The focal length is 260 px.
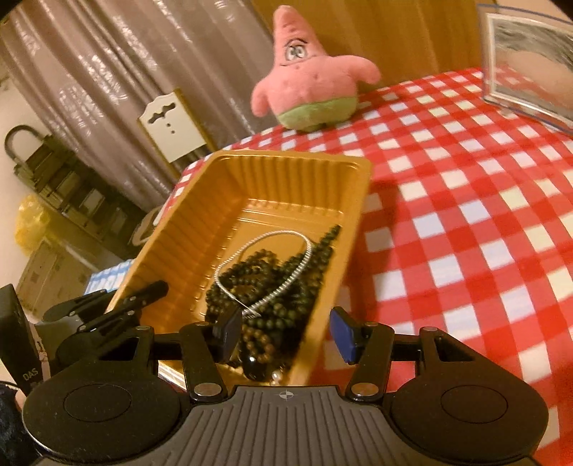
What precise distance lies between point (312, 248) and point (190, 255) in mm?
150

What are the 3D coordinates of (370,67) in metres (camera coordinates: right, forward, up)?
(0.141, 0.359, 0.302)

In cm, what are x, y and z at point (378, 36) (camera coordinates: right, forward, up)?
(18.0, 38.0, 41.2)

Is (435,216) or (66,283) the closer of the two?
(435,216)

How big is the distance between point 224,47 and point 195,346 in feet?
4.842

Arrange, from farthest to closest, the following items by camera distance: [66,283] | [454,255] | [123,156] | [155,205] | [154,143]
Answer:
1. [155,205]
2. [123,156]
3. [154,143]
4. [66,283]
5. [454,255]

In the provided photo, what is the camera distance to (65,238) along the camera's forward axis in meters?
1.391

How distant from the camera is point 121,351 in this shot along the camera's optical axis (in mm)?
72

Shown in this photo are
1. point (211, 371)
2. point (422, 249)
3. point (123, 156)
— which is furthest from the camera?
point (123, 156)

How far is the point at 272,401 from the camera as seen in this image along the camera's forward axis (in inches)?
2.10

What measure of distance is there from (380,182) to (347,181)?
0.193 feet

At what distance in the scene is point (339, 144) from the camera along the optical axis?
401mm

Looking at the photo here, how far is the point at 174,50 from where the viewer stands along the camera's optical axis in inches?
41.36

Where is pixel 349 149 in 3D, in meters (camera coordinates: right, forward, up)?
(0.096, 0.378, 0.147)

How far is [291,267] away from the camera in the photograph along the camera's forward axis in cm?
25.4

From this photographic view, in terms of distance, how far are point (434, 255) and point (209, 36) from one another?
1434 millimetres

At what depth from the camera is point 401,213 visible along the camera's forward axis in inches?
10.53

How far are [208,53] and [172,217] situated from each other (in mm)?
1280

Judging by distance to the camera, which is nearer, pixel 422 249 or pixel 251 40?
pixel 422 249

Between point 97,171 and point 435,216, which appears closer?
point 435,216

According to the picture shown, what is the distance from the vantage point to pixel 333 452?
0.038 meters

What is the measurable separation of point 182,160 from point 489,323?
1.758 meters

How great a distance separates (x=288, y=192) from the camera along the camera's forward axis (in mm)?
326
